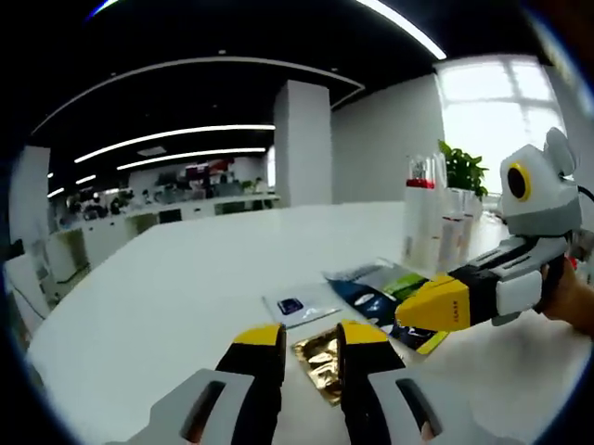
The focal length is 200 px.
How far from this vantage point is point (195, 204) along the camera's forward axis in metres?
1.942

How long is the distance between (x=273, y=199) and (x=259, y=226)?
2.225 m

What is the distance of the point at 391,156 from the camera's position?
8.342 ft

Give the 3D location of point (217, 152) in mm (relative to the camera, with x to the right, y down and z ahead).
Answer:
(-2251, -2073, 4304)

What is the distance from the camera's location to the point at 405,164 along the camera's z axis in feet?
7.718

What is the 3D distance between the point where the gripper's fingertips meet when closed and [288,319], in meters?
0.058

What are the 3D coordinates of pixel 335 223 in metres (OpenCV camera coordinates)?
(0.086, -0.032, 0.587)

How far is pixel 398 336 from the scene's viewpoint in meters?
0.134

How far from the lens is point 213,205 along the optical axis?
6.715ft

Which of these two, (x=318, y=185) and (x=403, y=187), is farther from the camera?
(x=318, y=185)

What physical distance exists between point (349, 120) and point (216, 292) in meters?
3.804

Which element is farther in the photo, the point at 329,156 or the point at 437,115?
the point at 329,156

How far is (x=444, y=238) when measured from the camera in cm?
21.9

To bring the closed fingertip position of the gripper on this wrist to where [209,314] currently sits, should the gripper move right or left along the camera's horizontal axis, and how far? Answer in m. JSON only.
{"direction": "left", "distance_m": 0.097}

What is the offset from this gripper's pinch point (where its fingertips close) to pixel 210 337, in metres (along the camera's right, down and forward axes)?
(-0.082, 0.040, 0.016)

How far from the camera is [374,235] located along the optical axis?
45.5 centimetres

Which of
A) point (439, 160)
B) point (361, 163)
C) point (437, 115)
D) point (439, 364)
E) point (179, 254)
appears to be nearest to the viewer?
point (439, 364)

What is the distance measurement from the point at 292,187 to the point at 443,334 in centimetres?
265.9

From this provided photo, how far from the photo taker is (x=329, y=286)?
0.231m

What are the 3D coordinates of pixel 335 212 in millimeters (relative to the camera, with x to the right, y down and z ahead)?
(121, -92, 823)

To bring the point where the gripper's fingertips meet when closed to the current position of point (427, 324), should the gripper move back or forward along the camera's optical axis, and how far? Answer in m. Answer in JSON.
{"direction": "back", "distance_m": 0.033}

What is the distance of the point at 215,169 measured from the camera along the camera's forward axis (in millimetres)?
4264

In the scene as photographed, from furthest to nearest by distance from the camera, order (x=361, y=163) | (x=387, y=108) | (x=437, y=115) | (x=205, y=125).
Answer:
(x=205, y=125), (x=361, y=163), (x=387, y=108), (x=437, y=115)

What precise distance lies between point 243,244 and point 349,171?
3.373 metres

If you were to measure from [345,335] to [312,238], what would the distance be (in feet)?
1.141

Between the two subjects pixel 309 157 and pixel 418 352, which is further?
pixel 309 157

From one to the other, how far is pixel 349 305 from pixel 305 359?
0.081m
